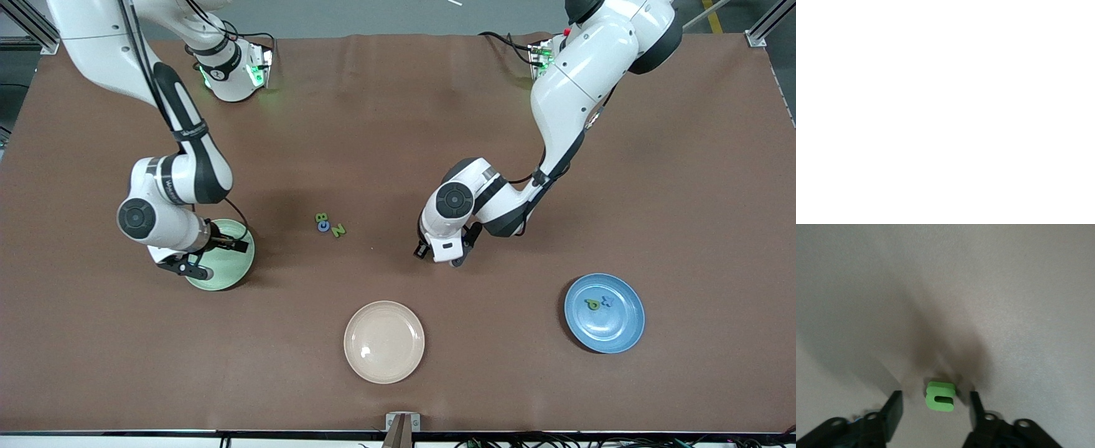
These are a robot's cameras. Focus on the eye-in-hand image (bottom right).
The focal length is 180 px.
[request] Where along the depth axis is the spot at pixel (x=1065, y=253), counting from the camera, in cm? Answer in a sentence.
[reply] Seen from the camera, the spot at pixel (x=1065, y=253) lies at a depth of 12.1 cm.
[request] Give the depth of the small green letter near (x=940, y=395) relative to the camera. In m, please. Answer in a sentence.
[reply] In this image, the depth of the small green letter near (x=940, y=395) is roughly 0.148 m.
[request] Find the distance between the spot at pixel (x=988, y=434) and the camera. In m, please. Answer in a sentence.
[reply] The z-distance from the camera to the spot at pixel (x=988, y=434) is 0.091 m.
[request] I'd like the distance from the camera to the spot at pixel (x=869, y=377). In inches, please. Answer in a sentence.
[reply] In this image, the depth of the spot at pixel (x=869, y=377) is roughly 6.0 in.
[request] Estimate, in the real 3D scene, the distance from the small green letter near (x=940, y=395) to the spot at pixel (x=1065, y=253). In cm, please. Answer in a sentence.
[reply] The estimated distance from the spot at pixel (x=1065, y=253) to the small green letter near (x=940, y=395) is 13.7 cm.
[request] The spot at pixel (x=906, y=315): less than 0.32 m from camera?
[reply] yes
